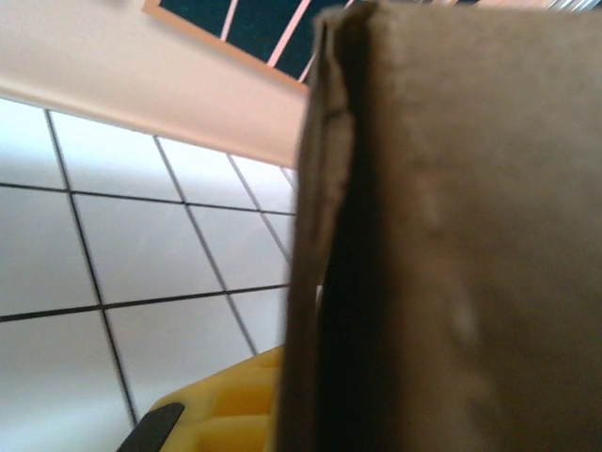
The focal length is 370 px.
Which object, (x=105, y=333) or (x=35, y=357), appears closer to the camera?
(x=35, y=357)

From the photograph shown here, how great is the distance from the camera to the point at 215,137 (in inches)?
19.01

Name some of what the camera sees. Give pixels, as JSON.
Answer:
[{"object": "cardboard", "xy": [451, 246]}]

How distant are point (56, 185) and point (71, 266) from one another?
72 mm

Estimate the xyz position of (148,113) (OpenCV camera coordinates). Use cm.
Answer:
(-16.5, -12.5, 40.5)

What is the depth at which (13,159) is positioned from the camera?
0.26 meters

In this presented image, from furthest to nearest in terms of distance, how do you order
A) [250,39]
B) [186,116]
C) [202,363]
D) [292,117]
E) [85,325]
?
1. [292,117]
2. [186,116]
3. [250,39]
4. [202,363]
5. [85,325]

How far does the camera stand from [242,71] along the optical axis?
427mm

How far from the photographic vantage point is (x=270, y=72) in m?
0.45

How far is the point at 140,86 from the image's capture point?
380 millimetres

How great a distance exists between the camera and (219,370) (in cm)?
25.5

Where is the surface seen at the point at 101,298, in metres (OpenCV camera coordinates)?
(-0.126, 0.044, 0.236)

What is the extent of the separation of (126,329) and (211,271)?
9.2cm

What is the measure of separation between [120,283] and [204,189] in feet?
0.52

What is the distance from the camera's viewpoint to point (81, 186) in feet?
0.94

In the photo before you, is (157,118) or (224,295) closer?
(224,295)

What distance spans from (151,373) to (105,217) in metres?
0.13

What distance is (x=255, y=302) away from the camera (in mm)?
321
